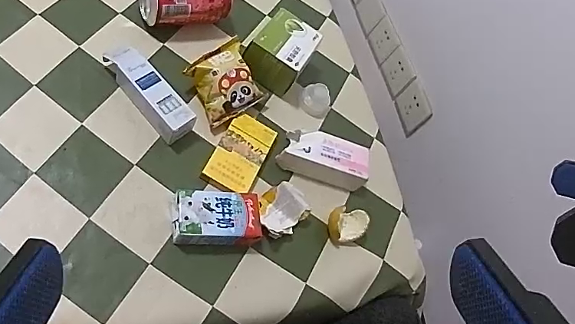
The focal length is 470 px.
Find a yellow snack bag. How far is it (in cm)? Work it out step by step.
Position in the image: (222, 81)
Opposite edges: (209, 53), (240, 112)
Span in pixels = sqrt((240 - 209)^2 + (112 - 53)^2) = 67 px
Physical span ≈ 8.0 cm
Distance = focal length * physical span / span in pixels = 470 * 8.0 / 67 = 56.1 cm
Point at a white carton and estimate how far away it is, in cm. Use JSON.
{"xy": [159, 101], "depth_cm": 51.5}
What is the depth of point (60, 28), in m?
0.559
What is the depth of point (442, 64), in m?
0.923
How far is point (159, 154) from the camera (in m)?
0.518
